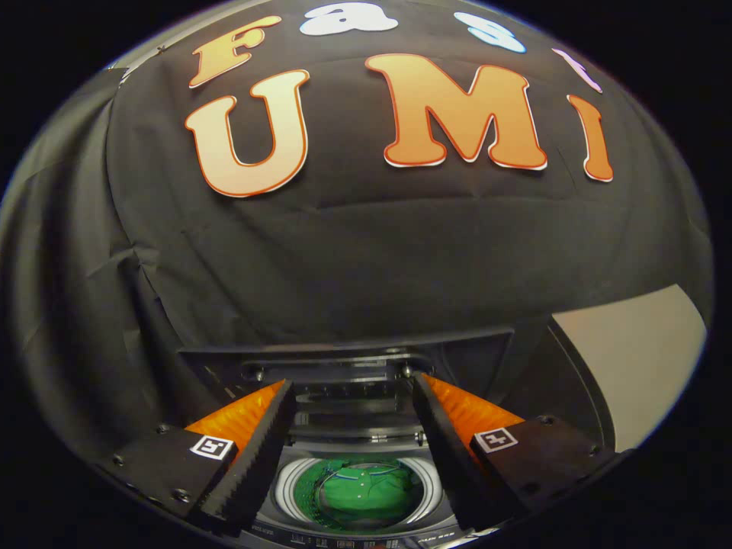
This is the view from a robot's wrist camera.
So how much further back is pixel x=163, y=219 than pixel x=507, y=128, then? Answer in m.
about 0.118 m
How far from the camera would you say pixel x=201, y=148 is? Answer in m.
about 0.401 m
Need the closer of pixel x=239, y=192 and pixel x=544, y=297 to the camera.
pixel x=239, y=192
How distant is pixel x=221, y=138 from pixel x=201, y=148? Answer in m.
about 0.064 m
Pixel x=239, y=192 is how far from pixel x=507, y=128? Answer in m.
about 0.611 m
For this image, determine the depth of pixel x=422, y=128. Answer in m.
about 0.379 m
What is the true 3D distance from pixel x=544, y=297 to pixel x=163, y=219? Answer in m.
about 1.074 m
Where along the depth axis is pixel x=221, y=138, counting from the camera? Answer in m.
about 0.392 m
